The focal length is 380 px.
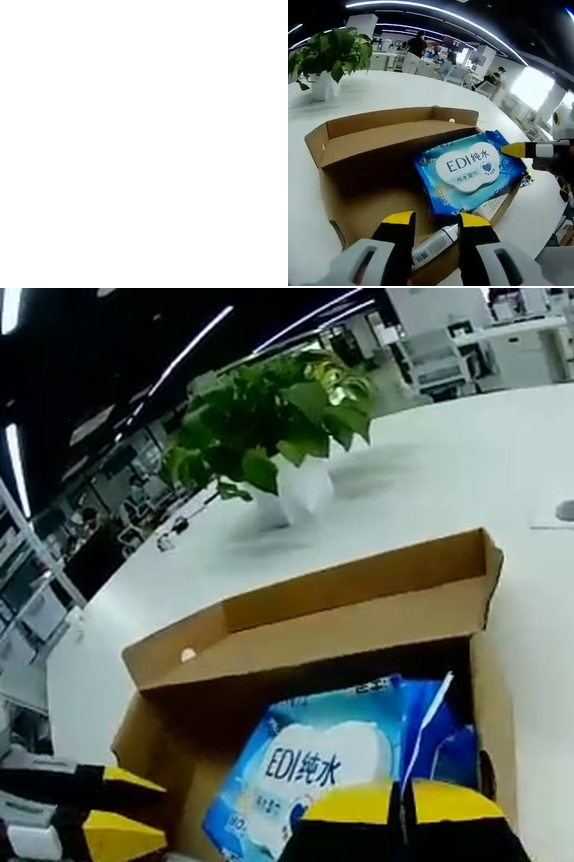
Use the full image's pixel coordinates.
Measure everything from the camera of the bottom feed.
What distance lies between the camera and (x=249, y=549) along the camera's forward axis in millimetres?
703

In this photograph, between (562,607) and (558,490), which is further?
(558,490)

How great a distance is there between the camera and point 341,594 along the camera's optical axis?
359 mm

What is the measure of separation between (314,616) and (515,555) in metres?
0.199

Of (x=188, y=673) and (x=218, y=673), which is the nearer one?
(x=218, y=673)

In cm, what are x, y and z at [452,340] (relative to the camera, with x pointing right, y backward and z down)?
(117.5, -248.7, -198.3)

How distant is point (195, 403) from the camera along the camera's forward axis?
540 mm

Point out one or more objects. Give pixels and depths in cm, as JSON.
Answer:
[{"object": "box", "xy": [348, 594], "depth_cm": 35.5}, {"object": "potted plant", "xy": [275, 414], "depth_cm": 53.8}]

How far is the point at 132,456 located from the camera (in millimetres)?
5969

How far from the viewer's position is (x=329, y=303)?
4.813 m

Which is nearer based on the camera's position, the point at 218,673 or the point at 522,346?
the point at 218,673

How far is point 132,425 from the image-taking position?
5836 millimetres

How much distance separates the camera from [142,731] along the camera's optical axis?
0.303m

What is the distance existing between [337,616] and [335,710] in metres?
0.154

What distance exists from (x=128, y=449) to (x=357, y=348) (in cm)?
399.7

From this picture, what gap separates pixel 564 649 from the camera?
205 mm

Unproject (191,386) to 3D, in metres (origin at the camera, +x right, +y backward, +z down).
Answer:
(-1.829, -5.819, -3.172)

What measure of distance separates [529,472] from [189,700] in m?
0.462
